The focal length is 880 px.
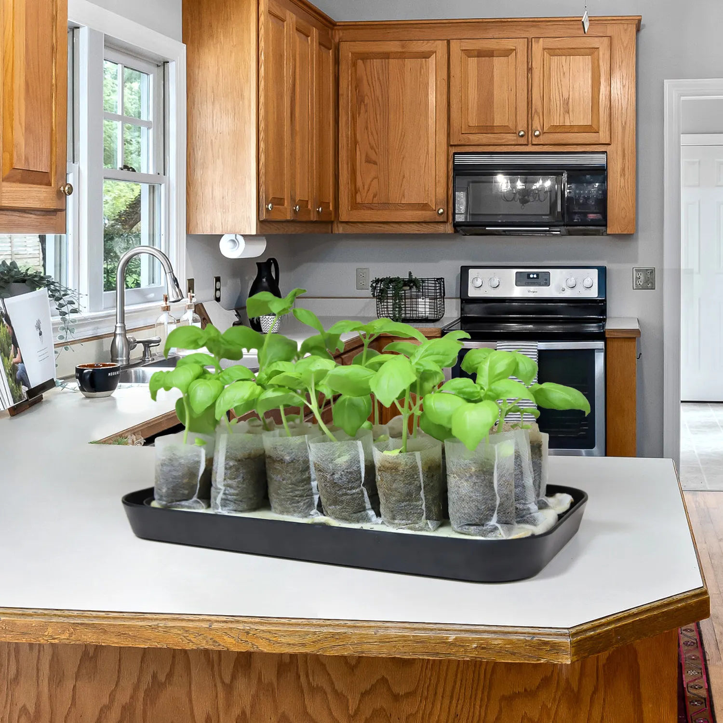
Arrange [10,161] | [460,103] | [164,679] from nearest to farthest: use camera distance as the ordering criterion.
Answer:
[164,679], [10,161], [460,103]

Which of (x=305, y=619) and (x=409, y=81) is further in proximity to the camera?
(x=409, y=81)

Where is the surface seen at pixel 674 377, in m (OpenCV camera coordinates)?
(1.52, 0.08, 4.29)

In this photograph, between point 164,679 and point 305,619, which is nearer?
point 305,619

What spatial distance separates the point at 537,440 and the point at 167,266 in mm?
1773

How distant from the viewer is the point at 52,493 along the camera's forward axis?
124 cm

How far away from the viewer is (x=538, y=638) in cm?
75

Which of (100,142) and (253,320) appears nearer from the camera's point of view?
(100,142)

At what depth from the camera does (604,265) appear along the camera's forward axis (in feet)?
14.3

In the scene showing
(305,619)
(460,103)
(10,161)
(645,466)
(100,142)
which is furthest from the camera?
(460,103)

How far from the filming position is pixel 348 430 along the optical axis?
0.94m

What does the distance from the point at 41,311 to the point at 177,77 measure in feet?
4.79

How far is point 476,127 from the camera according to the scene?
13.4ft

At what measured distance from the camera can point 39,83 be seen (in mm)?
1896

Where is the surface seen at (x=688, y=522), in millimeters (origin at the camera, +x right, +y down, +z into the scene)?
(390, 192, 1054)

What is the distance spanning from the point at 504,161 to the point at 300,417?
10.7 ft

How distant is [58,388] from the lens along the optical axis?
2.50 metres

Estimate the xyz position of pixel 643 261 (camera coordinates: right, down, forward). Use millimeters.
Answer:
(1381, -489, 4320)

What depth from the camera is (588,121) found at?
4.02 meters

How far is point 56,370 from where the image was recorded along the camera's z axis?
2.66 m

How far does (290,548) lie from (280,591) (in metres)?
0.08

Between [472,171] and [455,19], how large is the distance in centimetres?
78

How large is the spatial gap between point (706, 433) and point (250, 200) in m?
3.72
